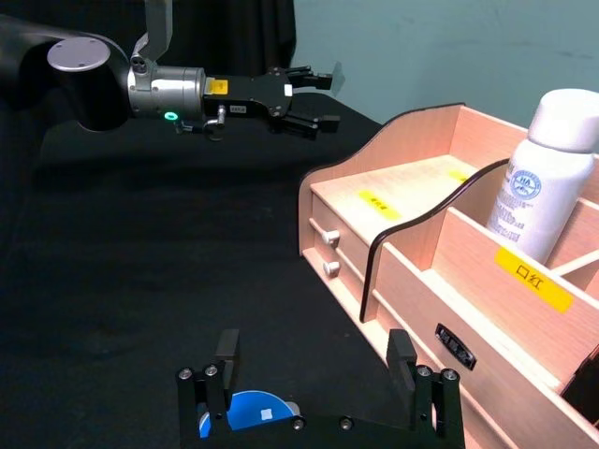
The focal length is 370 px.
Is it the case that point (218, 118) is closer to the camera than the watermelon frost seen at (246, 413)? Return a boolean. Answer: false
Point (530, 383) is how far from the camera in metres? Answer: 0.173
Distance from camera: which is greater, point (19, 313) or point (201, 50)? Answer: point (201, 50)
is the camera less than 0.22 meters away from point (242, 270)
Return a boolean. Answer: false
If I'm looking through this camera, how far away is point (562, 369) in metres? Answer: 0.217
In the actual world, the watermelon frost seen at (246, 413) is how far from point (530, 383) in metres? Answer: 0.142
